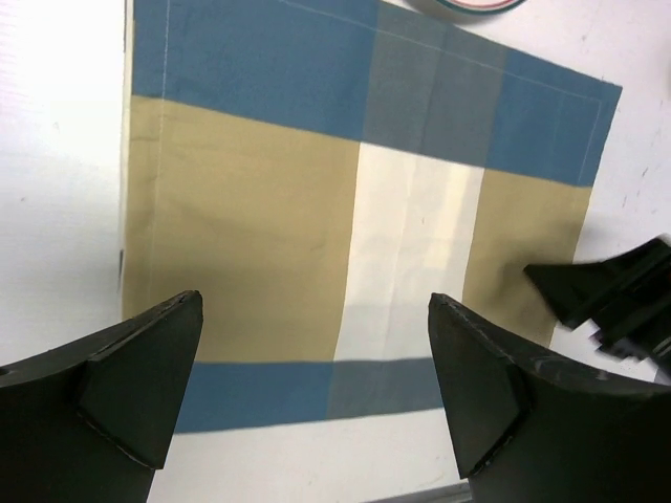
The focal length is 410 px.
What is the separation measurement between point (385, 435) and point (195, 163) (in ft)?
1.08

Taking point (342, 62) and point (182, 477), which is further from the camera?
point (182, 477)

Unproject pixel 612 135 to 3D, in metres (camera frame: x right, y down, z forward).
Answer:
(0.322, -0.135, 0.460)

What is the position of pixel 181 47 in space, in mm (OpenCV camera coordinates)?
(-99, -142, 279)

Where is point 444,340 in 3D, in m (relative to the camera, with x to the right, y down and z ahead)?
(0.036, 0.026, 0.128)

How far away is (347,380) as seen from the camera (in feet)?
1.29

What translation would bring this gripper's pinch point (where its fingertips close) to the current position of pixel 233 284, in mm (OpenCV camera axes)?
(-70, 6, 180)

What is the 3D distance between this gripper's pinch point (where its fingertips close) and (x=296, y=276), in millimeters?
200

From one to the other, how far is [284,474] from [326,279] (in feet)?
0.65

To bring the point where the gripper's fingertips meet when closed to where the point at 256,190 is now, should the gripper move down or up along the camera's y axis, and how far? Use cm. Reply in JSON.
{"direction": "up", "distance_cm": 6.7}

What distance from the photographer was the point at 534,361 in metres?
0.08

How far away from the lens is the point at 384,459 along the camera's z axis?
1.446ft

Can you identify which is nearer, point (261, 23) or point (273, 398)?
point (261, 23)

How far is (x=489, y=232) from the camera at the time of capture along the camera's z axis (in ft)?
1.38

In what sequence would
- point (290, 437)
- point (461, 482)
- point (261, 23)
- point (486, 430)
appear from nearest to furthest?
point (486, 430) < point (261, 23) < point (290, 437) < point (461, 482)

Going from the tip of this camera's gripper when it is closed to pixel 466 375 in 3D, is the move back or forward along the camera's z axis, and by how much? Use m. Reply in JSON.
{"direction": "back", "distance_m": 0.041}

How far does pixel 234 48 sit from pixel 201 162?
0.08 m

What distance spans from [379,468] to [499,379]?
409 millimetres

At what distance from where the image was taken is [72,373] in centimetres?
7.7

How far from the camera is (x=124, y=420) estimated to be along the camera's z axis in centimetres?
9.5

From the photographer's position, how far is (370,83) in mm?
336

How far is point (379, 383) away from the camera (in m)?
0.41

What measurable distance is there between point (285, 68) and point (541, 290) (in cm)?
29.2

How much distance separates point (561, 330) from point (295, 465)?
0.35 meters

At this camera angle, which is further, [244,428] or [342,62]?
[244,428]

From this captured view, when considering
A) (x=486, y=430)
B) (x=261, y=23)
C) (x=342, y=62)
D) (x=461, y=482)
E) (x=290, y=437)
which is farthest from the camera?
(x=461, y=482)

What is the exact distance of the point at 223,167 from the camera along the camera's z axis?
307mm
